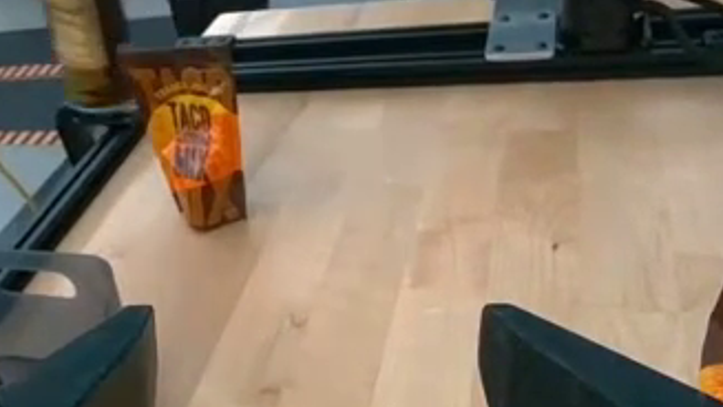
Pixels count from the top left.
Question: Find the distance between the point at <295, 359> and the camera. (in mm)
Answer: 383

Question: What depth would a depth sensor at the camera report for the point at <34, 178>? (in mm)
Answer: 2310

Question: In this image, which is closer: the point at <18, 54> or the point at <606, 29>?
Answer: point at <606, 29>

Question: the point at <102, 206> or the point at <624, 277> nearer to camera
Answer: point at <624, 277>

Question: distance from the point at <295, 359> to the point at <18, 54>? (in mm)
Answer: 3398

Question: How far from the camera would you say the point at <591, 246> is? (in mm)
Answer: 428

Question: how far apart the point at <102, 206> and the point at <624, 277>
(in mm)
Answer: 358

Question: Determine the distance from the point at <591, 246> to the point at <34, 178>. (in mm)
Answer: 2258

